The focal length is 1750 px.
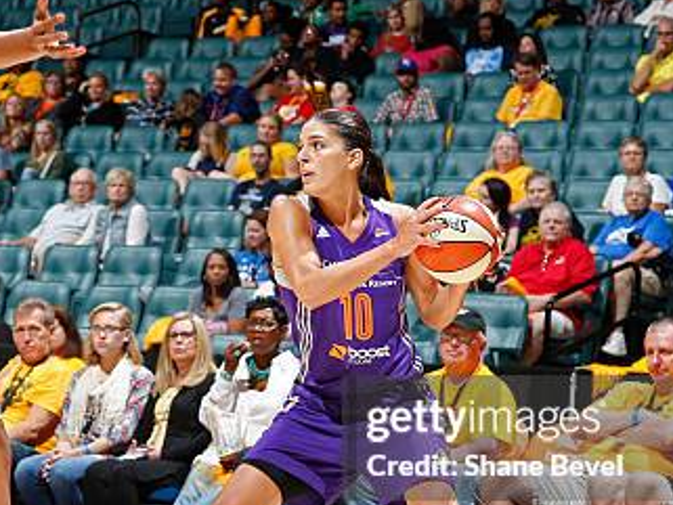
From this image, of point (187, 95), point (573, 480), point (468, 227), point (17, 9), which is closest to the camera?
point (468, 227)

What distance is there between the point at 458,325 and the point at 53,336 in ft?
7.74

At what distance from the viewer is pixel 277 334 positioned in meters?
8.06

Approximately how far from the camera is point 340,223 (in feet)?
16.9

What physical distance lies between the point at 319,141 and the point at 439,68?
27.2 ft

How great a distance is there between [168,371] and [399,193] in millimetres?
3180

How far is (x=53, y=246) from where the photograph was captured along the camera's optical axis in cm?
1143

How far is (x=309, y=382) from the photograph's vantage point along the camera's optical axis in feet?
16.6

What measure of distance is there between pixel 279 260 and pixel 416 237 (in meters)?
0.58

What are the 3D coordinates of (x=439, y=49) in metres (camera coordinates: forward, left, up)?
(13.27, -0.77, 1.53)

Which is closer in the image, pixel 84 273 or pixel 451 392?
pixel 451 392

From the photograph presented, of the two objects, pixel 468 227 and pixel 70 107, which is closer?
pixel 468 227

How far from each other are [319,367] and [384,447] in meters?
0.30

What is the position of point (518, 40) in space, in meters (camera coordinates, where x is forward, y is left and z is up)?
(13.03, -1.34, 1.56)

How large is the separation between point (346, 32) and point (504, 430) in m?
7.01

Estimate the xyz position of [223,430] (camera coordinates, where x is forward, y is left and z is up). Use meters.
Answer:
(7.92, 0.51, -0.81)

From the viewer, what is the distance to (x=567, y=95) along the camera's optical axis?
40.3ft

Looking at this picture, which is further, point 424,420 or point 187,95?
point 187,95

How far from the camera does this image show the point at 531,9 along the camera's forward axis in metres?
13.9

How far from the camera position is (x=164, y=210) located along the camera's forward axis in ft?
38.7

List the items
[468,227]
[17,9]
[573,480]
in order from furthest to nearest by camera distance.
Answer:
[17,9] > [573,480] > [468,227]

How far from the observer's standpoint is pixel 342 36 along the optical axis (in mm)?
13928

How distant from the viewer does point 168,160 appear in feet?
41.5
